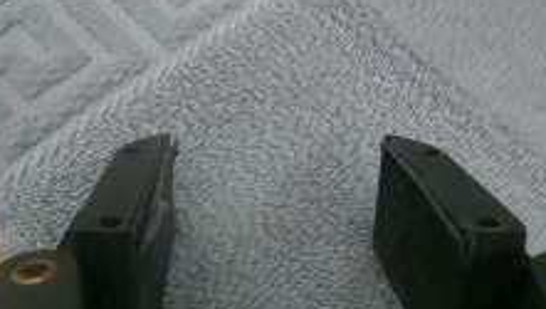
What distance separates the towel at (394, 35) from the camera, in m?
Around 0.164 meters.
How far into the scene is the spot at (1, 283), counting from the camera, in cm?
Around 6.3 centimeters.
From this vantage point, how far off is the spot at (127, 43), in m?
Around 0.134 meters.
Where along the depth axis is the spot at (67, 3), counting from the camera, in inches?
Around 5.6 inches.
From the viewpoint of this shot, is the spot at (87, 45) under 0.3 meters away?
Yep.
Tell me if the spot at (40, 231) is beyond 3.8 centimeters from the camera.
Yep.
